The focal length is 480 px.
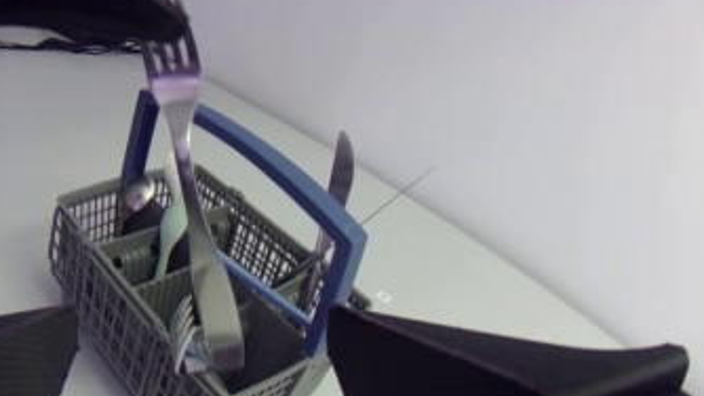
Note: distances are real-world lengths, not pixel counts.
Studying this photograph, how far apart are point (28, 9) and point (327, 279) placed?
0.203 m

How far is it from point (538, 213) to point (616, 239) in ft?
0.457

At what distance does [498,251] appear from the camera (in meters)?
0.773

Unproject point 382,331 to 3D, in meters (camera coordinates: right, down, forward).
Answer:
(0.006, 0.024, 0.086)

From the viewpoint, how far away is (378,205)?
2.460ft

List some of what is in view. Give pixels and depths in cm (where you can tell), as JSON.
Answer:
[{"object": "fork", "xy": [192, 199]}, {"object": "basket", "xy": [184, 390], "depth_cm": 25.7}]

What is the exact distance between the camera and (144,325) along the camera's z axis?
0.270 meters

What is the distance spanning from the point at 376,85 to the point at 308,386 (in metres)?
0.567

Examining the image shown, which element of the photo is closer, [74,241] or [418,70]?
[74,241]

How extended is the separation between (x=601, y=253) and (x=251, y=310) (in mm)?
596

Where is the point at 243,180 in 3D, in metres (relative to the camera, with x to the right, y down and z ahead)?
(-0.155, -0.026, 0.675)

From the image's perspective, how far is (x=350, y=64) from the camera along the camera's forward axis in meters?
0.814

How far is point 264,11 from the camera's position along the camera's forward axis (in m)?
0.862

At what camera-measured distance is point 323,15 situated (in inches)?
31.79

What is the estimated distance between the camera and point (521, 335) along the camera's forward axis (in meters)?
0.595

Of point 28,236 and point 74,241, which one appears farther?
point 28,236

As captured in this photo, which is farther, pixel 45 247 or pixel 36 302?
pixel 45 247

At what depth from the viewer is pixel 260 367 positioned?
32.5 centimetres
